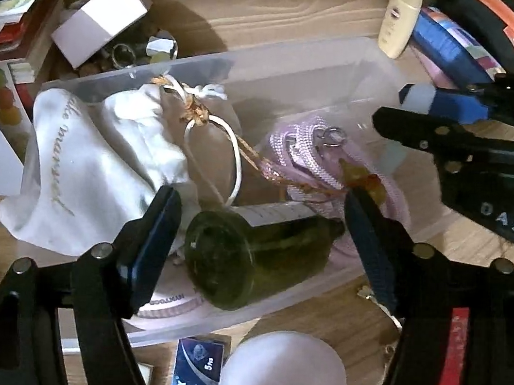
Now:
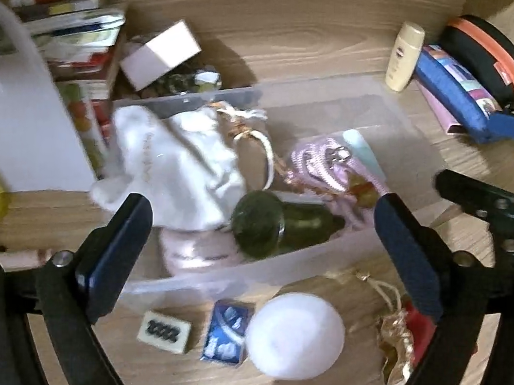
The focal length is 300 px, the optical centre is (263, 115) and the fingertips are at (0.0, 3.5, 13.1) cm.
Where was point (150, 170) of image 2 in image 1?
[60, 182]
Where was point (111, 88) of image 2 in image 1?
[41, 68]
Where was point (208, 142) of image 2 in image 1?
[145, 137]
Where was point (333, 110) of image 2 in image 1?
[319, 82]
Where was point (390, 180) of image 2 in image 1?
[398, 171]
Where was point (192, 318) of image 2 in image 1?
[154, 357]
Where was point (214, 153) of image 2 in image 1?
[153, 152]
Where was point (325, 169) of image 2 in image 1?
[313, 157]
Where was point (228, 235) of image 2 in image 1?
[180, 268]
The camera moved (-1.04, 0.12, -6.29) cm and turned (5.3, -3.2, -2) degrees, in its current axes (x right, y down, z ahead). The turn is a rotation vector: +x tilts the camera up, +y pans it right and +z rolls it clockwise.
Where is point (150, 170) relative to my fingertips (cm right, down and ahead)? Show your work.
In image 1: (60, 182)
Lens distortion: too large to triangulate
Depth by eye ≈ 15.8 cm
Right of the camera ≈ -6.4 cm
Down from the camera ≈ 3.1 cm
From the fingertips = (right, down, depth) − fingertips = (-6.4, 3.1, 15.8) − (0.0, 3.5, 13.1) = (-6.4, -0.4, 2.7) cm
Is that point where the fingertips would close? no
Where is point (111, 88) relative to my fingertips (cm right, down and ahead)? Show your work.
In image 1: (41, 68)
Lens distortion: too large to triangulate
Depth by eye ≈ 23.9 cm
Right of the camera ≈ -13.4 cm
Down from the camera ≈ -2.4 cm
From the fingertips = (right, down, depth) − fingertips = (-13.4, -2.4, 23.9) − (0.0, 3.5, 13.1) = (-13.4, -5.9, 10.8) cm
Is that point where the fingertips would close? no
